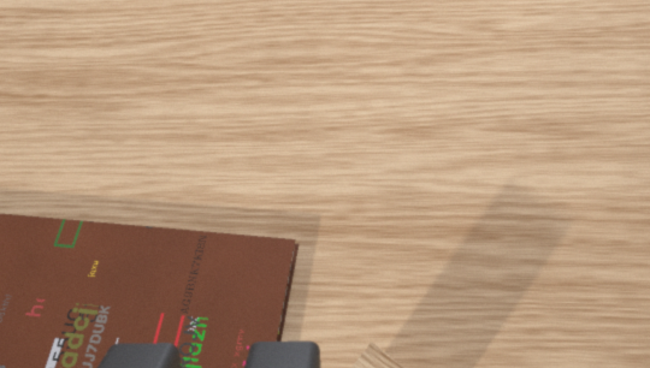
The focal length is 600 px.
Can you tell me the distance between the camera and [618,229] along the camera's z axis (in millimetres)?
311

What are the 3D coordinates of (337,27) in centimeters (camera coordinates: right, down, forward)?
(0.9, -10.6, 39.9)

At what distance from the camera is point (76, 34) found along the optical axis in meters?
0.444

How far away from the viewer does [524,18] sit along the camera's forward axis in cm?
37.2

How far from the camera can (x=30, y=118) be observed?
42.2 centimetres

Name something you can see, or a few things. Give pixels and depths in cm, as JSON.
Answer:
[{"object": "book", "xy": [53, 313], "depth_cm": 35.1}]

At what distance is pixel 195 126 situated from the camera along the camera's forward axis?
0.392 metres

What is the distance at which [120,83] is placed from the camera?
1.371ft

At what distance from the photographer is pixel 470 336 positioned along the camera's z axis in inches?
12.10

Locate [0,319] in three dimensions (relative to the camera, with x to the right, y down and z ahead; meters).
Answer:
(-0.181, 0.075, 0.357)

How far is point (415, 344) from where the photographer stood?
31.2 centimetres
